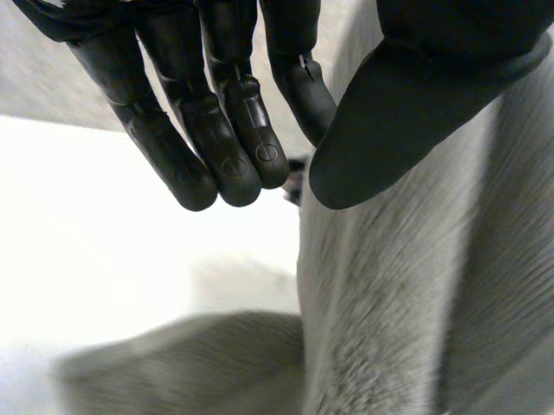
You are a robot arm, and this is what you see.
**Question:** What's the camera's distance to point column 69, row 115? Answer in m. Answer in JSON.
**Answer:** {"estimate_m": 0.618}

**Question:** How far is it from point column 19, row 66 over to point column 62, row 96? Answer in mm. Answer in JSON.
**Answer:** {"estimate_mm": 72}

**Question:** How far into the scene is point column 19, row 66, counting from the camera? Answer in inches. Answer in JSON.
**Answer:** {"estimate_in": 21.1}

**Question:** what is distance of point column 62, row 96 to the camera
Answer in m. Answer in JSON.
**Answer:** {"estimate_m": 0.594}

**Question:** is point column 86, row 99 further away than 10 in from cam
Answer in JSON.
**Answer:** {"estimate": true}

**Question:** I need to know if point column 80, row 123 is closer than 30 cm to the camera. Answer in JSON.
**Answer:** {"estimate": false}

